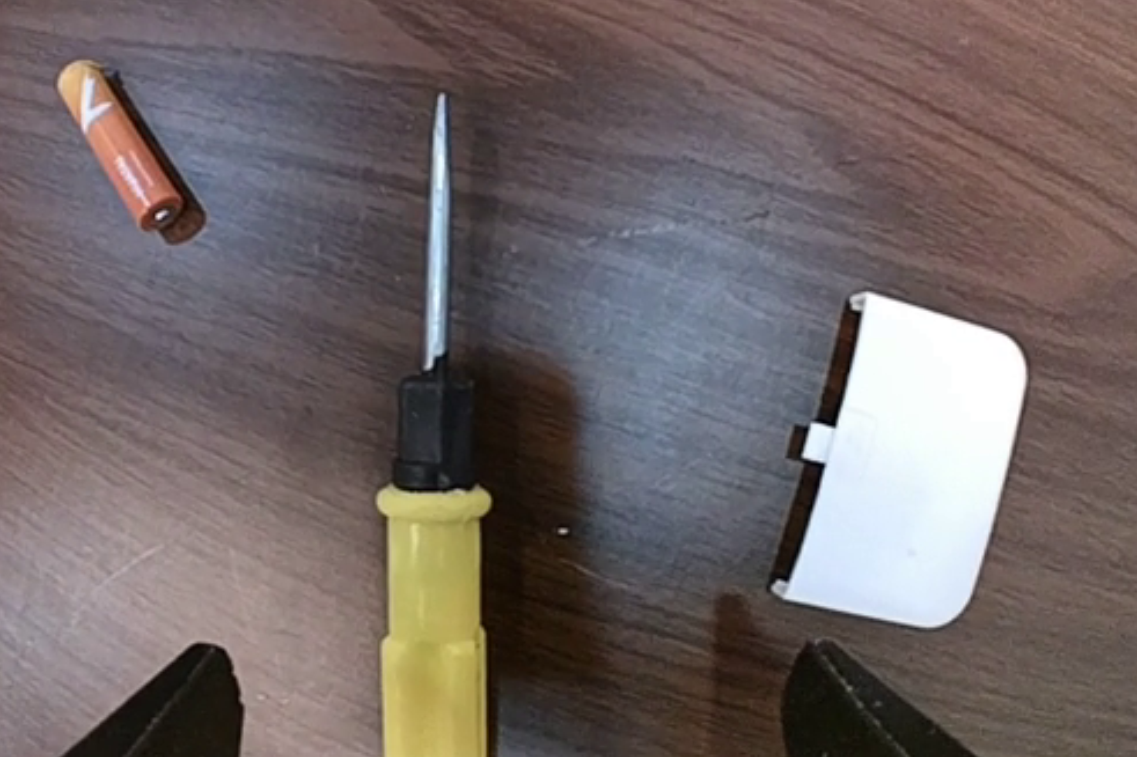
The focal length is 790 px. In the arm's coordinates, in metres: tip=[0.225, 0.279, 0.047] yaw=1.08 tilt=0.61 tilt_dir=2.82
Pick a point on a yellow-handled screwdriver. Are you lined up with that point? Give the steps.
Yellow-handled screwdriver: at (434, 609)
Going straight down, the gripper lands at: (538, 624)
Error right in the picture ≈ -0.015 m
Error up in the picture ≈ 0.007 m
Picture right, in the arm's axes = (cos(yaw), sin(yaw)) = (cos(1.08), sin(1.08)) = (0.471, 0.882)
Picture up, in the arm's axes = (-sin(yaw), cos(yaw)) = (-0.882, 0.471)
Move = error right · picture right + error up · picture up = -0.015 · (0.471, 0.882) + 0.007 · (-0.882, 0.471) = (-0.013, -0.010) m
New position = tip + move = (0.225, 0.279) + (-0.013, -0.010) = (0.212, 0.269) m
Distance to move = √((-0.013)² + (-0.010)²) = 0.016 m
Lined up (within 0.02 m)? 0.016 < 0.02, so yes
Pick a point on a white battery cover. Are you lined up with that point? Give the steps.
White battery cover: at (906, 464)
Going straight down, the gripper lands at: (538, 624)
Error right in the picture ≈ 0.065 m
Error up in the picture ≈ 0.025 m
Picture right, in the arm's axes = (cos(yaw), sin(yaw)) = (cos(1.08), sin(1.08)) = (0.471, 0.882)
Picture up, in the arm's axes = (-sin(yaw), cos(yaw)) = (-0.882, 0.471)
Move = error right · picture right + error up · picture up = 0.065 · (0.471, 0.882) + 0.025 · (-0.882, 0.471) = (0.009, 0.069) m
New position = tip + move = (0.225, 0.279) + (0.009, 0.069) = (0.234, 0.348) m
Distance to move = √(0.009² + 0.069²) = 0.070 m
Lined up (within 0.02 m)? 0.070 ≥ 0.02, so no
